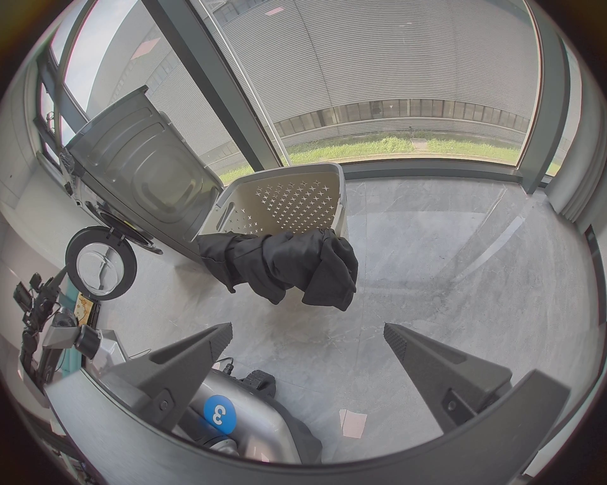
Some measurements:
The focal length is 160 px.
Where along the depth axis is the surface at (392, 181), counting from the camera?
66.5 cm.
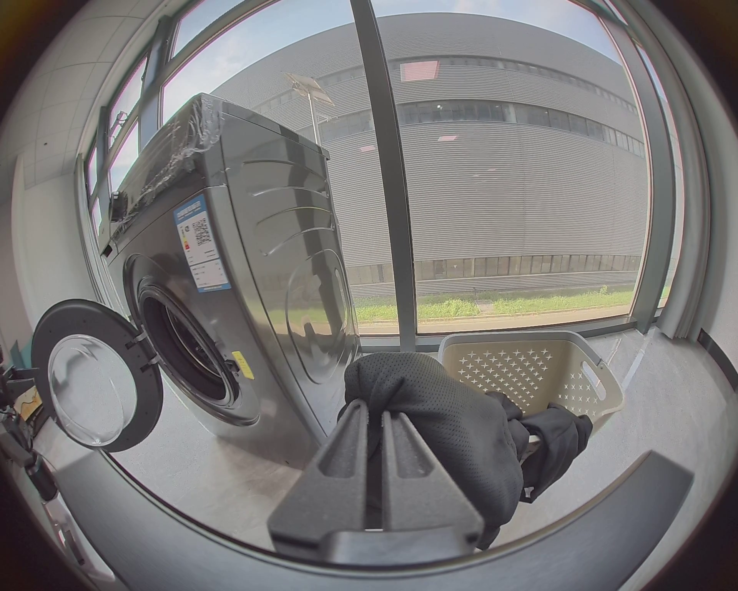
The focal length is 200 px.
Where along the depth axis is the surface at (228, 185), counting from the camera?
18.4 cm.
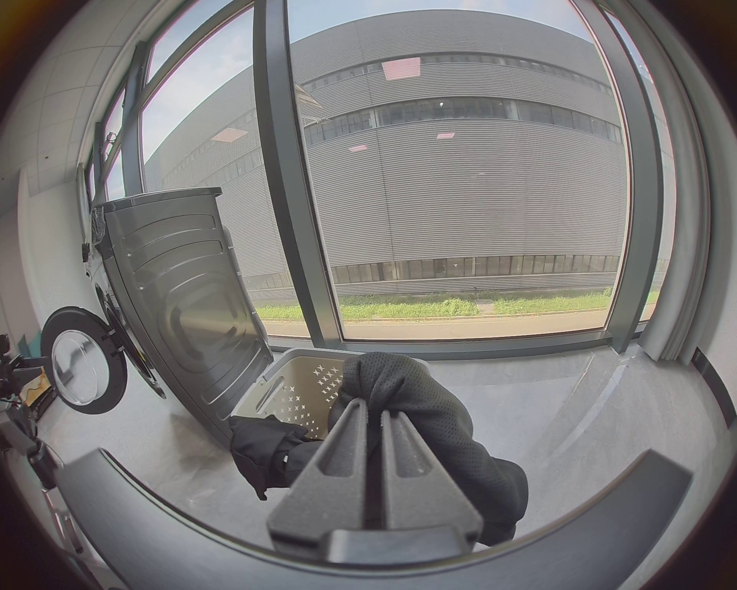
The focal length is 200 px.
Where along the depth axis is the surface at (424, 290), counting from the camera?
78.3 cm.
